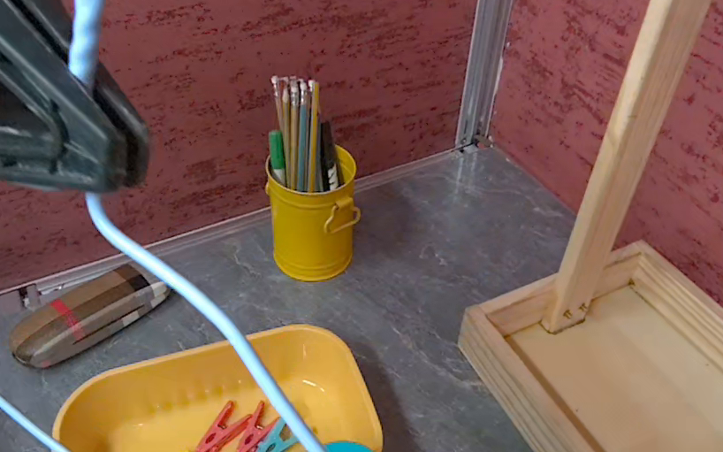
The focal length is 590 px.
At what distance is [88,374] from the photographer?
1.855 feet

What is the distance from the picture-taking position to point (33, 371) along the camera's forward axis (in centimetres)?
56.8

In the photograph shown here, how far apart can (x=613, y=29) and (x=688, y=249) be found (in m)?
0.242

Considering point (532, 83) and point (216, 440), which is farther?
point (532, 83)

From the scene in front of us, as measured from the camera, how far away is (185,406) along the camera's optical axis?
531 mm

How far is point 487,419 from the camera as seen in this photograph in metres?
0.543

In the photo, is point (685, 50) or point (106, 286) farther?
point (106, 286)

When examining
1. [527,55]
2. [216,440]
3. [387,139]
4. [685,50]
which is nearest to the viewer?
[685,50]

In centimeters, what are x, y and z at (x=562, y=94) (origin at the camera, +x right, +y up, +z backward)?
(25.5, 15.1, -77.8)

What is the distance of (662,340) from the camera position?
0.612m

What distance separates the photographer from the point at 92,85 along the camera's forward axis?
0.460 feet

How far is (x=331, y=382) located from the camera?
0.542 metres

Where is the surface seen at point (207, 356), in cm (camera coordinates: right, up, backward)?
(-13.6, -10.9, -51.4)

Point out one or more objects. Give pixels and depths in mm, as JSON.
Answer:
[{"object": "small plastic clothespins", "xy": [226, 432], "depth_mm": 511}, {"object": "soft oblong case", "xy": [87, 323], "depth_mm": 569}]

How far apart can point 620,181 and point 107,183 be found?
0.467m

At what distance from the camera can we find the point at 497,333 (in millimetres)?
554

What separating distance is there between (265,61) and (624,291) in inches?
18.91

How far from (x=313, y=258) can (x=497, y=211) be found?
0.863 ft
